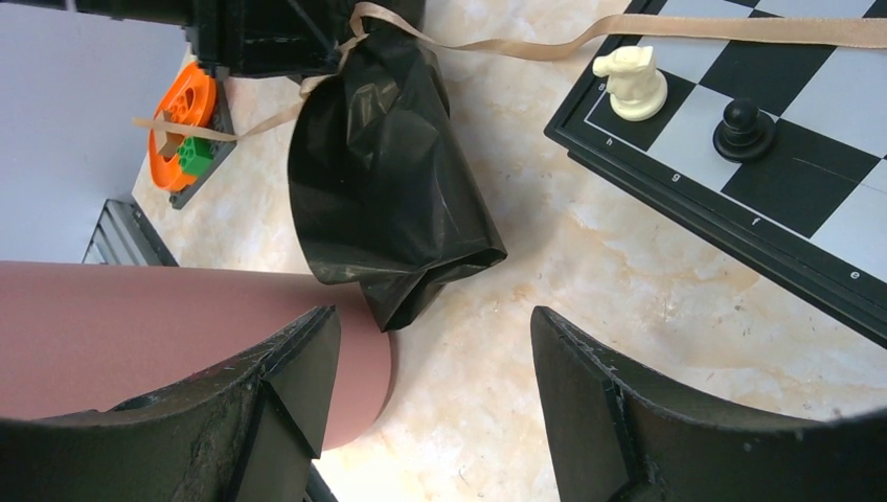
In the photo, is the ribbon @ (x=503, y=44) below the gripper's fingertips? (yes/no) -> no
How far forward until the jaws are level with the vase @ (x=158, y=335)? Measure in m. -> 0.024
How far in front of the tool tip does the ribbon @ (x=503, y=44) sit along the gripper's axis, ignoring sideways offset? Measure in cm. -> 22.4
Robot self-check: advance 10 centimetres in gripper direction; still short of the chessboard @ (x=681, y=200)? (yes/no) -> no
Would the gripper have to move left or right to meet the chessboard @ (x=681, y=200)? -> right
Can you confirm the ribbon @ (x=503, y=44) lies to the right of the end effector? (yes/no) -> yes
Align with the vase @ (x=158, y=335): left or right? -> left
